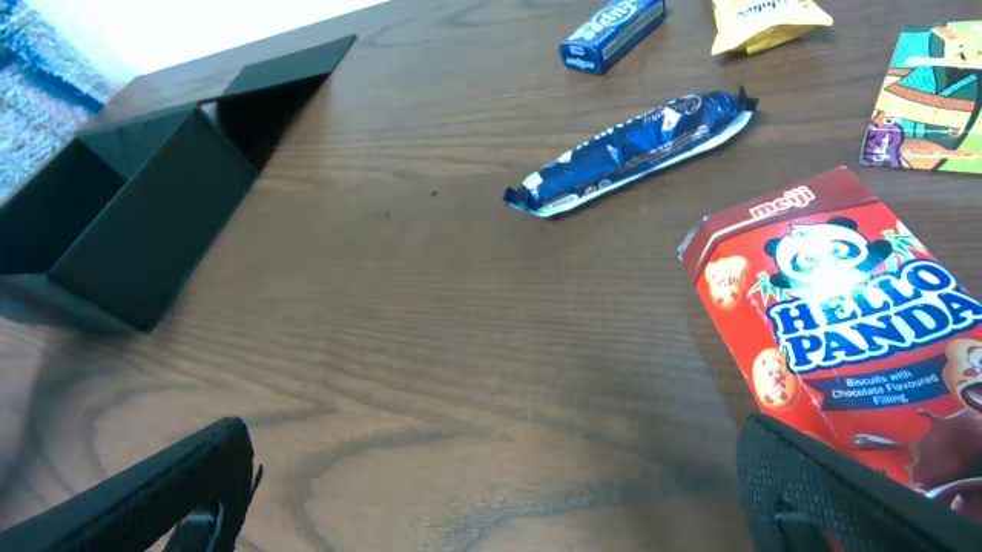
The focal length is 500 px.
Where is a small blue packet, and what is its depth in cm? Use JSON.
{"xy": [691, 124], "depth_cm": 27.3}
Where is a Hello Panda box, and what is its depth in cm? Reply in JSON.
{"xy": [847, 316], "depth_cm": 16.4}
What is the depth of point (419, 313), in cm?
29.5
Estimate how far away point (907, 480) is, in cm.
13.5
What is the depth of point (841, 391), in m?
0.153
